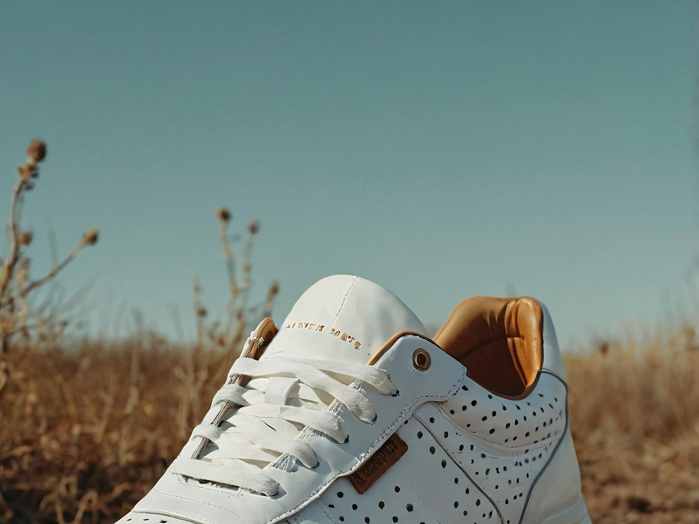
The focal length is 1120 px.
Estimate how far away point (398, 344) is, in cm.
51.1
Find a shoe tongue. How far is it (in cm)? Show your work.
Location: (342, 320)
Opposite edges: (270, 343), (407, 308)
Size in pixels = sqrt((407 - 270)**2 + (343 - 308)**2) = 141 px
Physical size ~ 6.6 cm
Distance from the camera = focal length * physical size / size in pixels = 1120 * 6.6 / 141 = 52.4 cm
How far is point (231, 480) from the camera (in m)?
0.484
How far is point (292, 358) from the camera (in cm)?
52.1
